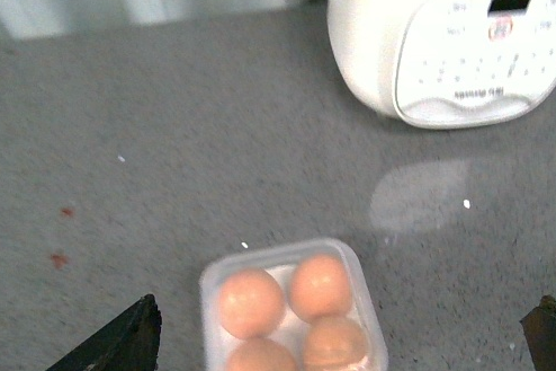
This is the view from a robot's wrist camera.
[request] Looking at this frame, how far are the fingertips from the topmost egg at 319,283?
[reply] I estimate 16.8 cm.
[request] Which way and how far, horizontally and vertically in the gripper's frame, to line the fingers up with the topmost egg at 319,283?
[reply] Go 0.2 cm to the right and 9.9 cm down.
